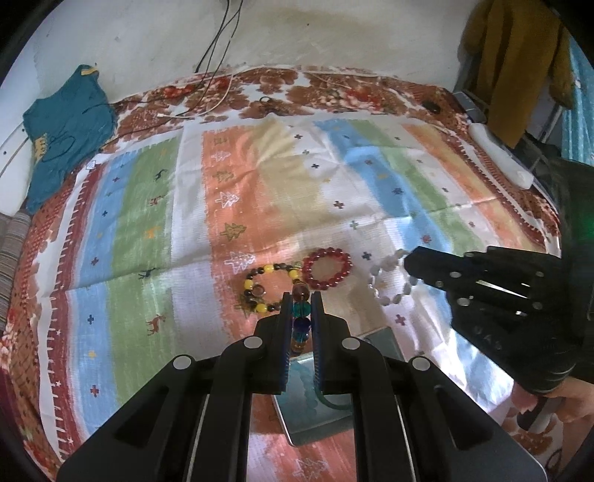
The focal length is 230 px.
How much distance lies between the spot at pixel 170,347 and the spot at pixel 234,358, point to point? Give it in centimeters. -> 23.6 cm
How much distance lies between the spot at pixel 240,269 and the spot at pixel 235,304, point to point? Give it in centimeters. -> 5.1 cm
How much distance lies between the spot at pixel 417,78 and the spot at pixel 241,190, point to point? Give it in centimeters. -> 112.3 cm
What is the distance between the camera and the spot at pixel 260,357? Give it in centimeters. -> 7.5 cm
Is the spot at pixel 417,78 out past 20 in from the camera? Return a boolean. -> true
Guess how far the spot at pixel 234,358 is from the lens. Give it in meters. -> 0.070 m
